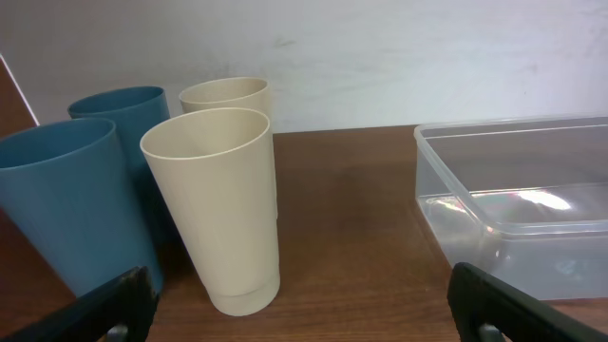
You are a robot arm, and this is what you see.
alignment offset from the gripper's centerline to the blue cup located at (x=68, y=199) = Left by 16 cm and down by 4 cm.
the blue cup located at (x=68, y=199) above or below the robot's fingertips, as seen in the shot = Above.
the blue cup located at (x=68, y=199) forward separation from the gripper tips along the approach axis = 11 cm.
